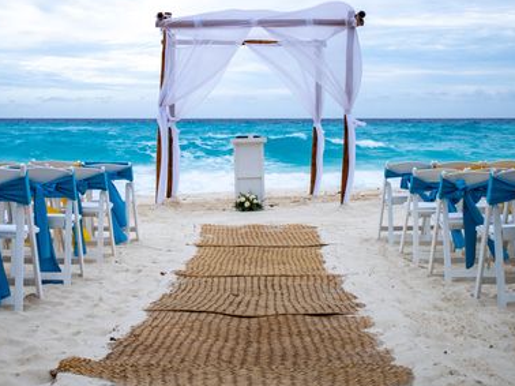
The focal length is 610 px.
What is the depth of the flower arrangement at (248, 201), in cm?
864.1
